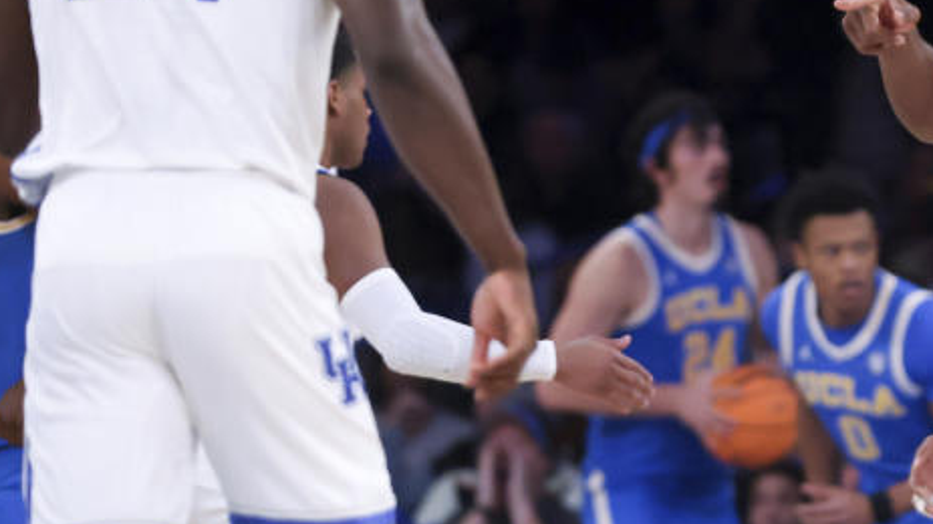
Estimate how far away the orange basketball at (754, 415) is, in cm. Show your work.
Edge pixels: (754, 363), (754, 469)
True size ≈ 35.1 cm
Size in pixels = 469 - 363 = 106 px
Focal length ≈ 5760 px
Depth = focal length * true size / size in pixels = 5760 * 35.1 / 106 = 1907.3 cm
